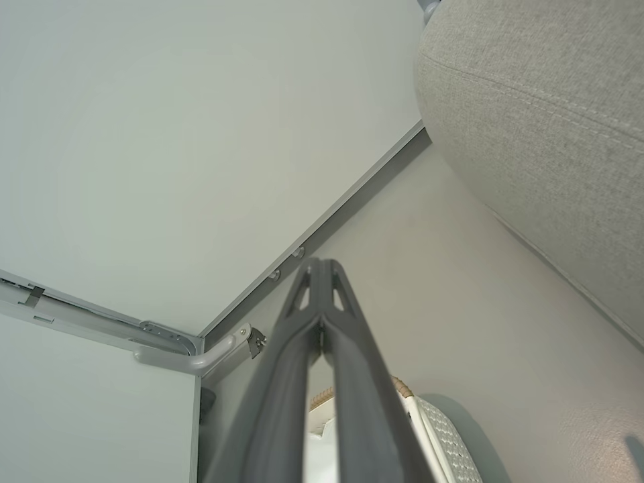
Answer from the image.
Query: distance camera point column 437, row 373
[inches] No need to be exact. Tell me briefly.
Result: Roughly 20 in.
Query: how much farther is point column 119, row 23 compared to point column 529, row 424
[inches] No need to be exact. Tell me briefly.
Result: By about 3 in.
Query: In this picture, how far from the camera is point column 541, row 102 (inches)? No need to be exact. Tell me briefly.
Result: About 8 in from the camera.
